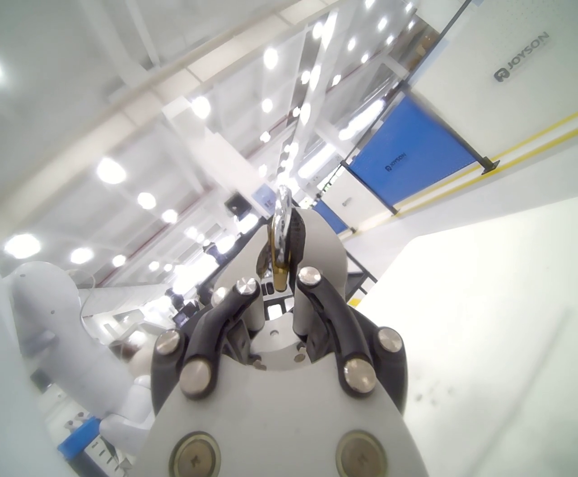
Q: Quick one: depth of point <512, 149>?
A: 1.7 metres.
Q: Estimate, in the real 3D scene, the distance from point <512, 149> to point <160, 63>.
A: 3.9 metres.
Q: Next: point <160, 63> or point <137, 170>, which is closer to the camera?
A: Point <160, 63>.
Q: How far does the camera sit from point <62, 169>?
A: 2.2 metres.
